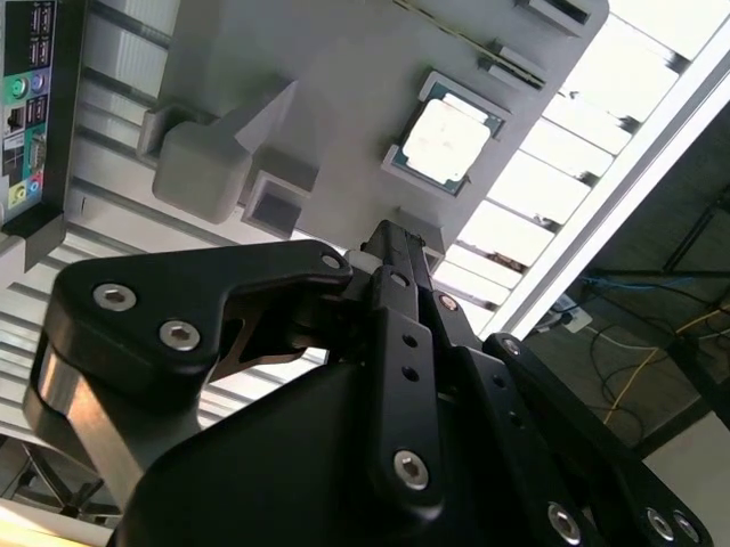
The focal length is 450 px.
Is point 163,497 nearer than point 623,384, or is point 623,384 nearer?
point 163,497

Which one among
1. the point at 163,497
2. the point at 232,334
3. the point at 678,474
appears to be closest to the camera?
the point at 163,497

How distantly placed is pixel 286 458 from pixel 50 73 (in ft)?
0.990

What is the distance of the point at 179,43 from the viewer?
266 millimetres

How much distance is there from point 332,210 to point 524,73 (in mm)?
146

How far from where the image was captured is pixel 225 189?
0.163 metres

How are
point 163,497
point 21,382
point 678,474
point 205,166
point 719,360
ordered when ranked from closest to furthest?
1. point 163,497
2. point 205,166
3. point 21,382
4. point 719,360
5. point 678,474

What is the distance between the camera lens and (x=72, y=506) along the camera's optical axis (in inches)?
70.23

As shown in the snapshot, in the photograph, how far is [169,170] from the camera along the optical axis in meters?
0.159

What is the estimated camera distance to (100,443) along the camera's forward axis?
6.7cm

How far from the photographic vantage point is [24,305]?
382mm

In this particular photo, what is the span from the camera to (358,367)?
0.294 feet

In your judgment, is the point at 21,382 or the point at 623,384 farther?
the point at 623,384

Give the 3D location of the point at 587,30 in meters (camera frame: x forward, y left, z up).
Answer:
(0.230, -0.116, 0.125)

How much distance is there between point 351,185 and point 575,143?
0.148 metres

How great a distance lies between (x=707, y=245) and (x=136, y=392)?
1484 millimetres

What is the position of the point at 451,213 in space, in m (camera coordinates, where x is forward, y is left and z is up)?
(0.314, -0.061, 0.040)

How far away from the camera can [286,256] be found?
10.5cm

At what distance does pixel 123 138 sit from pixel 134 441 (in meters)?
0.295

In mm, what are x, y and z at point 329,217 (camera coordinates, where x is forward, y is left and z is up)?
(320, 24, 38)

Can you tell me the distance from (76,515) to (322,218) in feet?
6.914

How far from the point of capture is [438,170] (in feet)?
0.928

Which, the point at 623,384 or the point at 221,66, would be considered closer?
the point at 221,66
